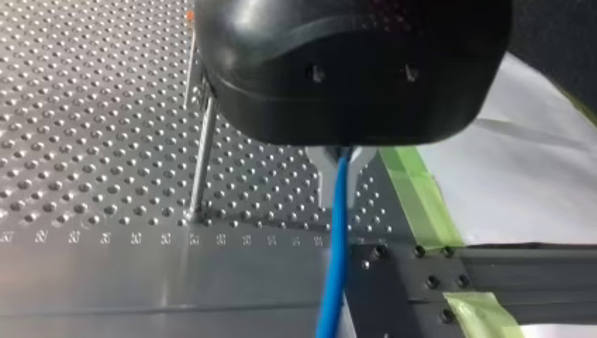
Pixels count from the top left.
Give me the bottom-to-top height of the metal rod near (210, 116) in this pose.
Around 10.9 cm
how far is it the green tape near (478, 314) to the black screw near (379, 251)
Around 9.0 cm
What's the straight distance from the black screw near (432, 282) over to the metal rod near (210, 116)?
Around 22.3 cm
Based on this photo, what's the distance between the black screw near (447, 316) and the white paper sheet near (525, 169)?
Around 27.1 cm
